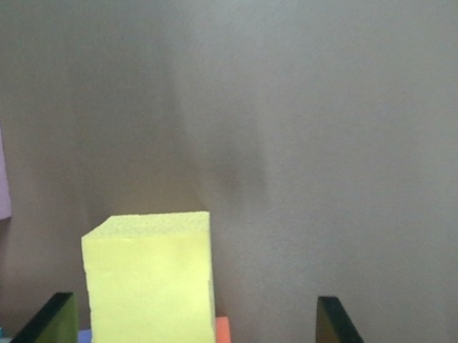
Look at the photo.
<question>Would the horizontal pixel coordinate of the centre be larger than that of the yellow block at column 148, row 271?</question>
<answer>Yes</answer>
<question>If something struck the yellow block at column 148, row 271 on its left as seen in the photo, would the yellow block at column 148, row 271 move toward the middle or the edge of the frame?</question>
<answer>The middle</answer>
